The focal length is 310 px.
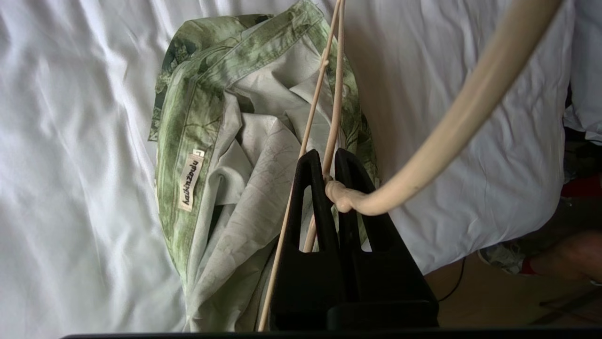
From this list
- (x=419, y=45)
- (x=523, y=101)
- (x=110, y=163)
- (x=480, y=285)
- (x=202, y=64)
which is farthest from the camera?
(x=480, y=285)

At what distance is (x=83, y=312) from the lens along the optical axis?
13.30 inches

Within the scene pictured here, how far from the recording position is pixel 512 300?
1.48 metres

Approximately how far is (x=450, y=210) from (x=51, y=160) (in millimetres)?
512

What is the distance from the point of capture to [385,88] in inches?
15.44

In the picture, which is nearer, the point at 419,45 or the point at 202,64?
the point at 202,64

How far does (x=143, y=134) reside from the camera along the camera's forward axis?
1.048 feet

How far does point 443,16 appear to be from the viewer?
1.287 feet

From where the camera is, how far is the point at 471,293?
1.36 metres

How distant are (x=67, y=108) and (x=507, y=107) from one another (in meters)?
0.57

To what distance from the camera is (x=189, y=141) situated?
276mm

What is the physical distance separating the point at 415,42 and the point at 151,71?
1.041 ft

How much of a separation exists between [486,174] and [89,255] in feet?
1.79

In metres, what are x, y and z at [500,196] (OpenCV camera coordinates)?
(0.326, 0.032, 0.494)

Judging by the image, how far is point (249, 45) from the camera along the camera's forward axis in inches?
11.08

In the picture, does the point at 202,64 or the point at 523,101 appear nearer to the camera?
the point at 202,64

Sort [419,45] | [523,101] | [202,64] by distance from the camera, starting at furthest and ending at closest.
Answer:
[523,101]
[419,45]
[202,64]

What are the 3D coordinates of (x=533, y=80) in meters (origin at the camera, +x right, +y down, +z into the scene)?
(0.360, -0.149, 0.465)

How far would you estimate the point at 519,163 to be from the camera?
0.49m

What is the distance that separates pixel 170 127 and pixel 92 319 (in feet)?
0.81

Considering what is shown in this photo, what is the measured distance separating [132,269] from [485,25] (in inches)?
21.72

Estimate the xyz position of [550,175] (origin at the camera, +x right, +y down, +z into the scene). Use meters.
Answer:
(0.436, -0.002, 0.526)

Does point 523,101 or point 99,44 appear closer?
point 99,44
